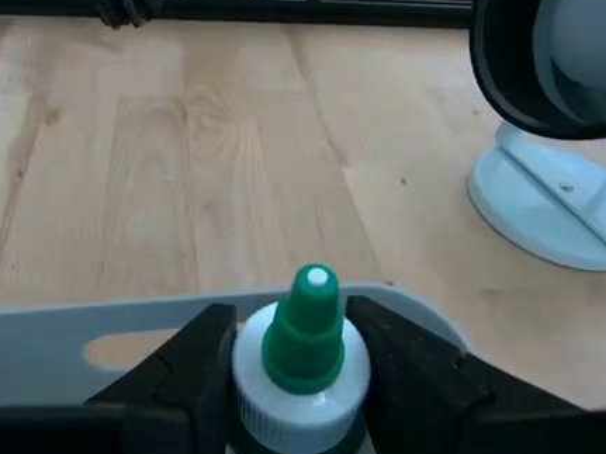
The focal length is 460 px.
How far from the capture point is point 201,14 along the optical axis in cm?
40.3

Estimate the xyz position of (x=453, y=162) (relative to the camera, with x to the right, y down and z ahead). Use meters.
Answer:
(0.098, -0.043, 0.317)

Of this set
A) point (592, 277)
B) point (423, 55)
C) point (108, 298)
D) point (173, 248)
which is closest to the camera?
point (108, 298)

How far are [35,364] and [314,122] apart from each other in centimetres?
25.3

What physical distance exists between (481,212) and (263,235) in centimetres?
13.3

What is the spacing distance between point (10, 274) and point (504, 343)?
0.762 ft

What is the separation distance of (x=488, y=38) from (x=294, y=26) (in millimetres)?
250

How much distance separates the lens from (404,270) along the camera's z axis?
0.24m

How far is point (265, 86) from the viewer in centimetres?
34.7

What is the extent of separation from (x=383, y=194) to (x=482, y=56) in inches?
3.67

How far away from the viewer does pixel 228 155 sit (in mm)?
283

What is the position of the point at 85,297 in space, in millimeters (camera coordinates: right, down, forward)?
(-100, 32, 197)

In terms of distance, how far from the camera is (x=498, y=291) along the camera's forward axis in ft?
0.80

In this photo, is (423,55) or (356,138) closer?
(356,138)

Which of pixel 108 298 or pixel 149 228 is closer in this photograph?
pixel 108 298

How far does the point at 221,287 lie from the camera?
215 mm

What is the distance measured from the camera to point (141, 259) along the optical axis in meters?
0.22

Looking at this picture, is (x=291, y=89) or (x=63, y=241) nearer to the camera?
(x=63, y=241)

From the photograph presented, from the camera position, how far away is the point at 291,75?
14.35 inches

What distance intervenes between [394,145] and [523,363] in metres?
0.16

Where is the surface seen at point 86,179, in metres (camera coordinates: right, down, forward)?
(-0.124, -0.027, 0.247)

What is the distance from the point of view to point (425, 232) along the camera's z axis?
26.5 centimetres

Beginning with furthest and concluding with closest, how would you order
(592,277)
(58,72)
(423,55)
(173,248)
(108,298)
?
(423,55), (58,72), (592,277), (173,248), (108,298)
